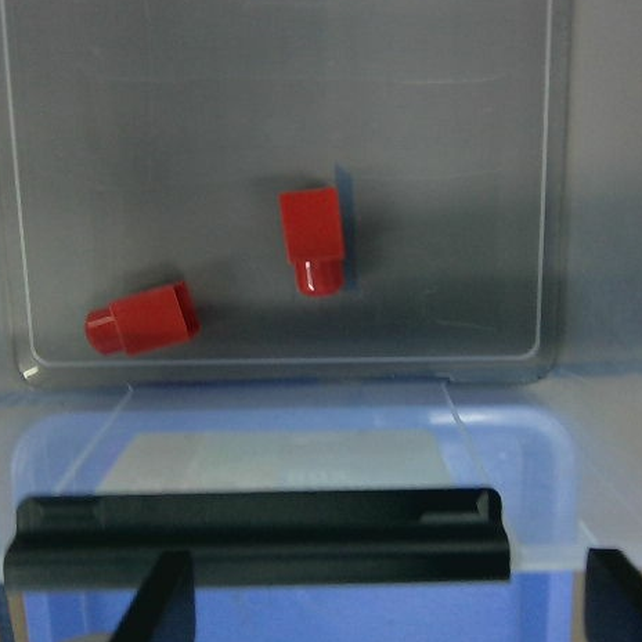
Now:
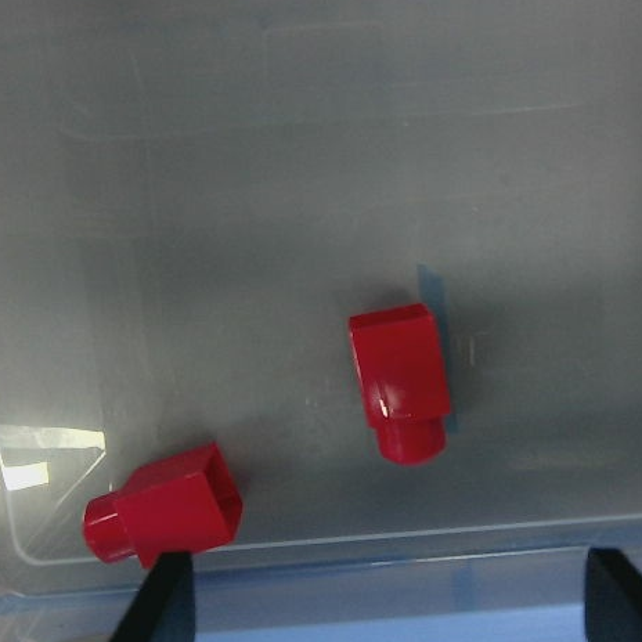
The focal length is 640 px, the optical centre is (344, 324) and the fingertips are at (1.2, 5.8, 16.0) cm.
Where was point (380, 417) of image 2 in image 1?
[297, 258]
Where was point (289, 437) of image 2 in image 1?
[235, 282]
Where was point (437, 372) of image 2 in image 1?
[337, 228]
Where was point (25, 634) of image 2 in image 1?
[34, 413]
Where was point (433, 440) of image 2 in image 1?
[334, 280]
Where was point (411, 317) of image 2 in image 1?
[324, 194]
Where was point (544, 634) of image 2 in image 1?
[408, 423]
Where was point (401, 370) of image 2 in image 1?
[314, 226]
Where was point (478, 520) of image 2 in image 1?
[367, 354]
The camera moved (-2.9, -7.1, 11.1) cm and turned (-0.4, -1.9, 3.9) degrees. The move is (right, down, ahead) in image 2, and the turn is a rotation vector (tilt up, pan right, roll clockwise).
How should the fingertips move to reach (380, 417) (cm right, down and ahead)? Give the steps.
Match in image 1: (297, 258)
Lens distortion: small
Without the rotation = (297, 258) rotated by (0.4, 1.9, -3.9) degrees = (314, 256)
Parallax in y = 256 - 417 = -161 px
Pixels from centre = 256 - 324 = -68 px
Depth = (focal length * move down - pixels from centre * move ahead) / parallax = (640 * (-7.1) - (-68) * 11.1) / (-161) = (-4544 - (-754.8)) / (-161) = -3789.2 / (-161) = 23.5 cm
Right of the camera = (x - centre x) * depth / focal length = (380 - 344) * 23.5 / 640 = 1.3 cm
Down from the camera = (y - centre y) * depth / focal length = (417 - 324) * 23.5 / 640 = 3.4 cm
Offset = (right, down, depth) - fingertips = (1.3, 3.4, 23.5) - (1.2, 5.8, 16.0) = (0.1, -2.4, 7.5) cm
Between the fingers? no
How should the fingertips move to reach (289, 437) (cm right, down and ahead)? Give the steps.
Match in image 1: (235, 282)
Lens distortion: small
Without the rotation = (235, 282) rotated by (0.4, 1.9, -3.9) degrees = (254, 284)
Parallax in y = 284 - 437 = -153 px
Pixels from centre = 284 - 324 = -40 px
Depth = (focal length * move down - pixels from centre * move ahead) / parallax = (640 * (-7.1) - (-40) * 11.1) / (-153) = (-4544 - (-444)) / (-153) = -4100 / (-153) = 26.8 cm
Right of the camera = (x - centre x) * depth / focal length = (289 - 344) * 26.8 / 640 = -2.3 cm
Down from the camera = (y - centre y) * depth / focal length = (437 - 324) * 26.8 / 640 = 4.7 cm
Offset = (right, down, depth) - fingertips = (-2.3, 4.7, 26.8) - (1.2, 5.8, 16.0) = (-3.5, -1.1, 10.8) cm
Between the fingers? no
